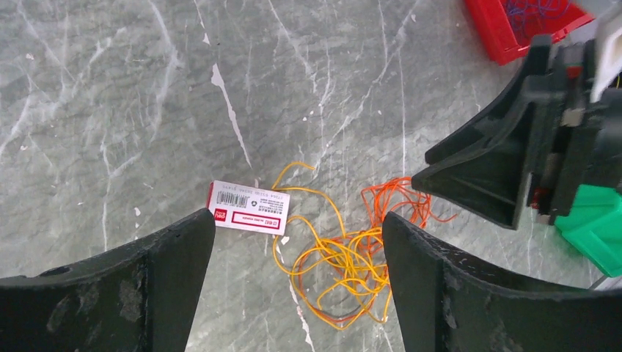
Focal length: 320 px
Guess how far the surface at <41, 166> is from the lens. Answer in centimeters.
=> Around 23.4 centimeters.
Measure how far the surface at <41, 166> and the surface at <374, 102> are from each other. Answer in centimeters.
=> Just about 31.1 centimeters.
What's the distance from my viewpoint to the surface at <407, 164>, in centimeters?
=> 36.9 centimeters.
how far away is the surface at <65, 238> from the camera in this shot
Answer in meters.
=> 0.235 meters, roughly.
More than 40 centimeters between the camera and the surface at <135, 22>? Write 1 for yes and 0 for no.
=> 0
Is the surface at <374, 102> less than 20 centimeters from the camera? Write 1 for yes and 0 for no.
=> 0
